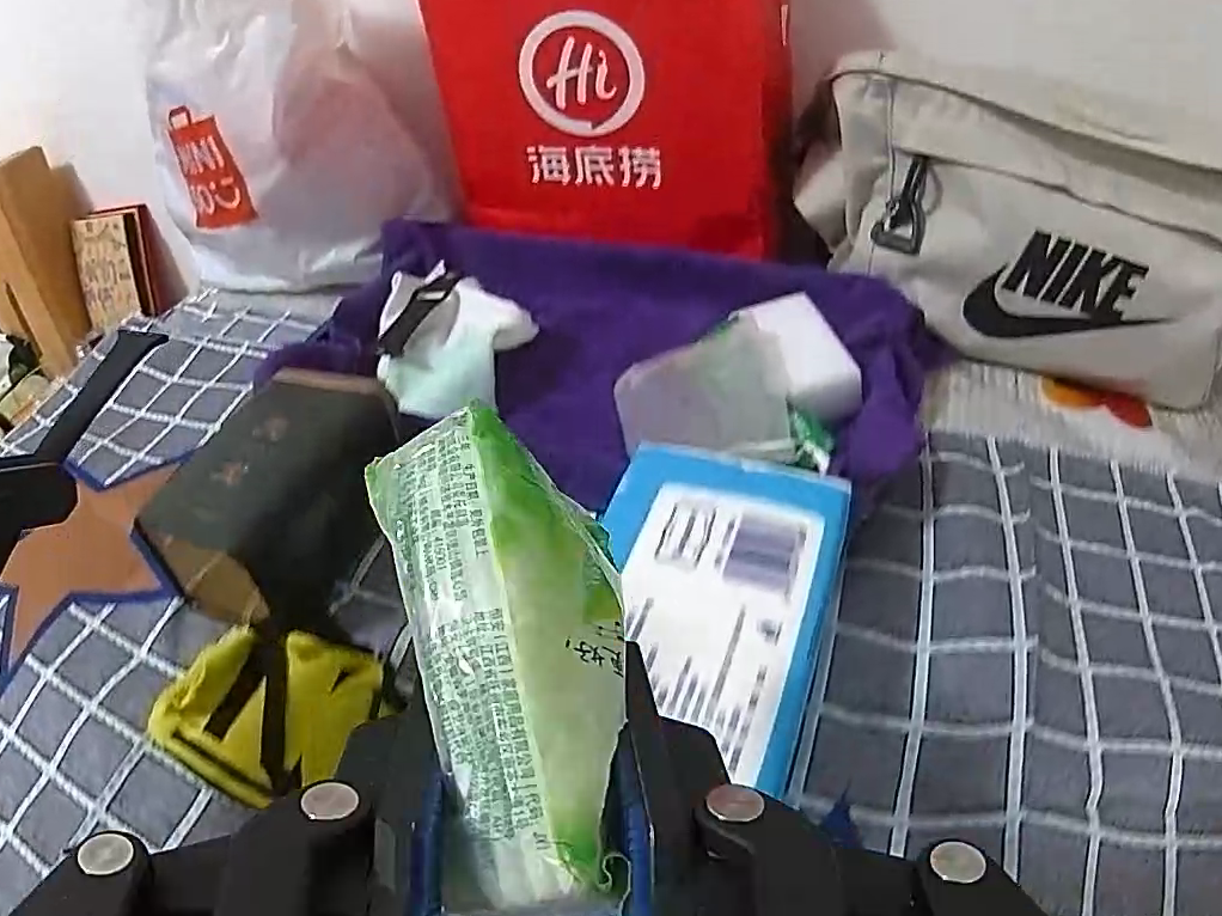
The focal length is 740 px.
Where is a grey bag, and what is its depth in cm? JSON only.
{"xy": [1065, 230], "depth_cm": 32.6}
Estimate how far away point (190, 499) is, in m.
0.30
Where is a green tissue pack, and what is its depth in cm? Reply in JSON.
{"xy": [507, 575], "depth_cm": 10.2}
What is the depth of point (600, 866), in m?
0.09
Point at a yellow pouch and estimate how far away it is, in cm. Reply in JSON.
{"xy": [255, 743], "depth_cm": 26.9}
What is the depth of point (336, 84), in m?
0.46
